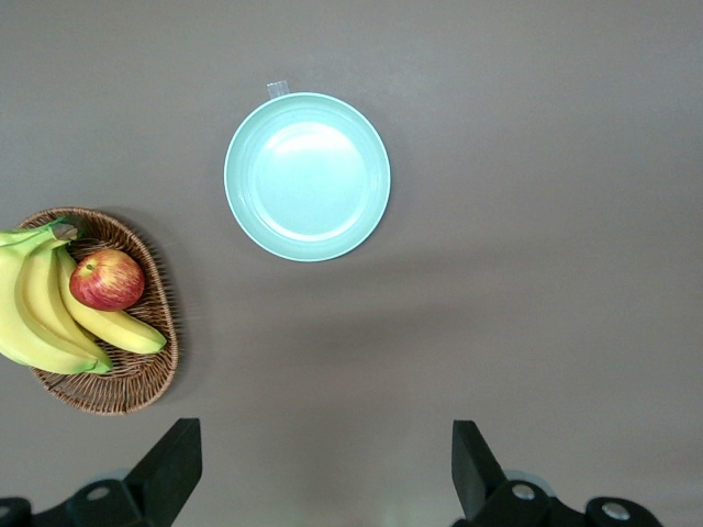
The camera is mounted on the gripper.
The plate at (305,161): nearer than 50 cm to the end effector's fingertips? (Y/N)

Y

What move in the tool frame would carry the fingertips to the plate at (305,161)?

5.0 cm left, 16.0 cm up and 36.8 cm forward

